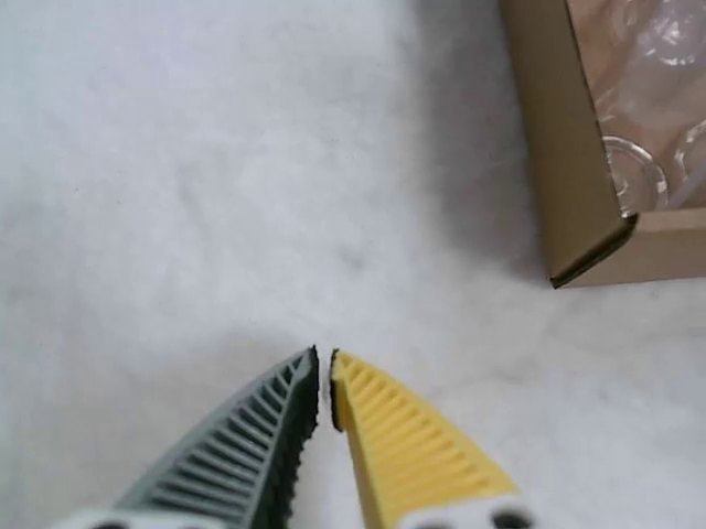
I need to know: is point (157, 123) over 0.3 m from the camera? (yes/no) no
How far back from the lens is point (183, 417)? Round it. 0.15 m, roughly.
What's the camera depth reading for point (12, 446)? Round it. About 0.15 m.
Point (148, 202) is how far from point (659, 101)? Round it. 0.17 m
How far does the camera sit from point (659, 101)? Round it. 0.15 m, roughly.
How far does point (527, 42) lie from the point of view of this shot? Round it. The camera is 0.16 m from point (527, 42).
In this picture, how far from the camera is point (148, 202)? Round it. Its depth is about 0.17 m.
